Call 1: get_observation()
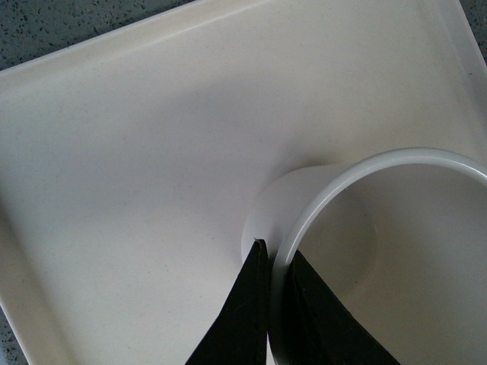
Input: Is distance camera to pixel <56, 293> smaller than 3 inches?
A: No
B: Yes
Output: A
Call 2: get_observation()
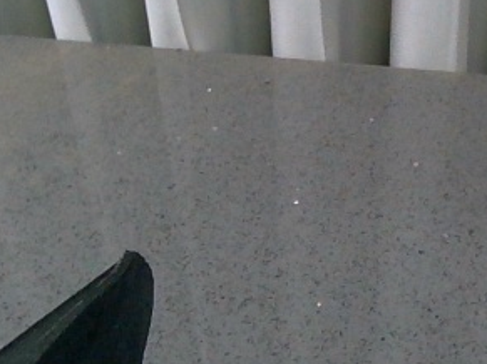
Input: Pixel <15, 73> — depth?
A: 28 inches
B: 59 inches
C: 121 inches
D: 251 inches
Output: A
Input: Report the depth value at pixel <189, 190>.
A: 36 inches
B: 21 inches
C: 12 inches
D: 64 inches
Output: B
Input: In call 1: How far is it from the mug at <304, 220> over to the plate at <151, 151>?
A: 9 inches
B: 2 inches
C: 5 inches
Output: C
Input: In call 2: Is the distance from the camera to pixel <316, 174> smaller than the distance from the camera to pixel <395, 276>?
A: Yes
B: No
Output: B
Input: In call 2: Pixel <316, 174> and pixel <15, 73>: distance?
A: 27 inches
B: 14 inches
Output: B
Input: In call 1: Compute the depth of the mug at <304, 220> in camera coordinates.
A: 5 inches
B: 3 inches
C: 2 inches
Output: B
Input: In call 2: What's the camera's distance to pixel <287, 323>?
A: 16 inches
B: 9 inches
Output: A
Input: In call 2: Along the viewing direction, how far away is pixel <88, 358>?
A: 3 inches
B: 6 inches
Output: A
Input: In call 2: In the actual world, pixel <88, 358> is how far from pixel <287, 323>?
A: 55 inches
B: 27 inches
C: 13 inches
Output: C
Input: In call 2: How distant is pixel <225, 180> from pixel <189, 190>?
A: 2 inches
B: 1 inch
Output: B
